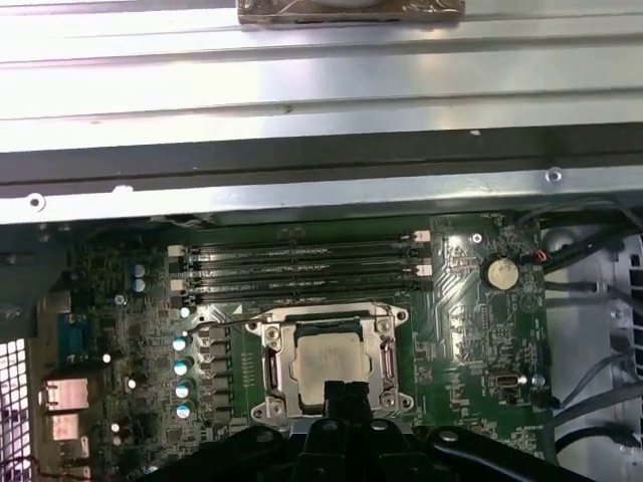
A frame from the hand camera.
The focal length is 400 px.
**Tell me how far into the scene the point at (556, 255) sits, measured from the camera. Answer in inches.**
10.5in

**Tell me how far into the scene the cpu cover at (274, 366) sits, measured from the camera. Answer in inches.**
9.7in

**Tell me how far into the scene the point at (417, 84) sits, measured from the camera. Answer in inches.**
11.2in

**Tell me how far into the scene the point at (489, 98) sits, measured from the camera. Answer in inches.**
11.3in

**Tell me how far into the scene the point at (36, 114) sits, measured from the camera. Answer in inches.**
10.7in

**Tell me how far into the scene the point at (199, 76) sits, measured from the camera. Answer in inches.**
11.0in

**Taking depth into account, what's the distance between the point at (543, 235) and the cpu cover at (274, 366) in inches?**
8.0in

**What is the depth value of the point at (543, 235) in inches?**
10.9in

